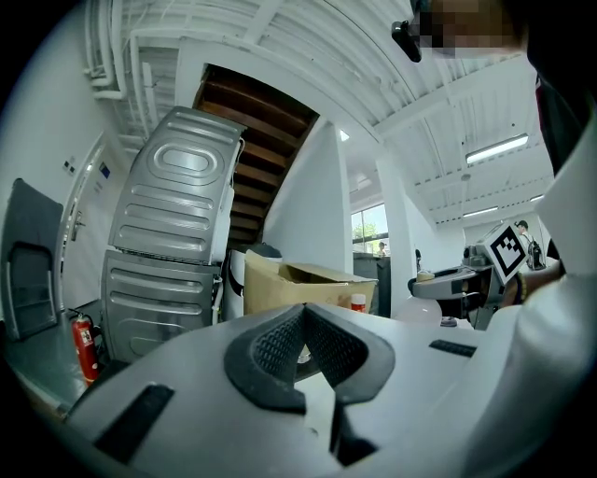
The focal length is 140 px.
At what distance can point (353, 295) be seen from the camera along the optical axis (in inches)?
20.85

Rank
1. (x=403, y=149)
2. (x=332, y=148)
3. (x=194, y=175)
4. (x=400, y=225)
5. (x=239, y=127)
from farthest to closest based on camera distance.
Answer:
(x=403, y=149)
(x=400, y=225)
(x=332, y=148)
(x=239, y=127)
(x=194, y=175)

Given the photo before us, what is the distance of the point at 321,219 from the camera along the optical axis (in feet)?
4.004

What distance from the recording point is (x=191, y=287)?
476 millimetres

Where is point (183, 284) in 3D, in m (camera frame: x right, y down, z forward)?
(-0.472, 0.190, 0.458)

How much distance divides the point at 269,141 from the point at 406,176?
2.657 metres

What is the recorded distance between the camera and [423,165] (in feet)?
6.311

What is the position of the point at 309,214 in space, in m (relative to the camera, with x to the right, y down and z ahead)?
(0.090, -0.230, 1.381)

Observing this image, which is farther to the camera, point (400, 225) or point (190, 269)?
point (400, 225)

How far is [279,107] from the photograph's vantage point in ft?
3.706

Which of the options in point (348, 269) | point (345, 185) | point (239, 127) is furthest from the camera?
point (345, 185)

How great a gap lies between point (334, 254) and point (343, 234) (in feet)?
0.534

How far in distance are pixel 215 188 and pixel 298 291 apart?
1.931 ft

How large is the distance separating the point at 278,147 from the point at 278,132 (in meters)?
0.176

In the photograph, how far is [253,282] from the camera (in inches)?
24.23

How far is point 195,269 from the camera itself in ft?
1.636

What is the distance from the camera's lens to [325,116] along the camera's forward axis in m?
1.171

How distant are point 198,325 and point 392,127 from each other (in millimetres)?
2367

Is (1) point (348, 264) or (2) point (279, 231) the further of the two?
(2) point (279, 231)

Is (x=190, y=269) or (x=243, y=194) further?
(x=243, y=194)

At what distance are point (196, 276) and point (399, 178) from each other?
2161mm

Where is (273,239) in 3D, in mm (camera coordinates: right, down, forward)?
(-380, 30, 2004)

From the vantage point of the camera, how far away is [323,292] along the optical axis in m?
0.498
